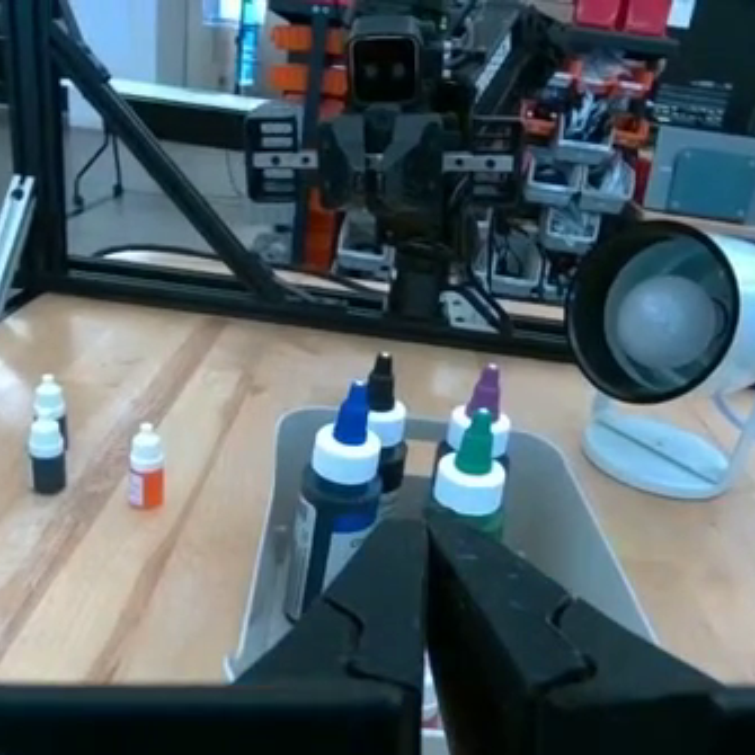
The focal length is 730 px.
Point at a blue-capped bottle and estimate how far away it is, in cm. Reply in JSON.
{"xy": [334, 521], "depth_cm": 30.4}
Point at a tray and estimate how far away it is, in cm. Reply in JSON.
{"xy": [555, 533], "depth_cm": 34.3}
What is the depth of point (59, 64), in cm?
61.9
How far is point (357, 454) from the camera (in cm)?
29.8
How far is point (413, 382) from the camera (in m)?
0.619
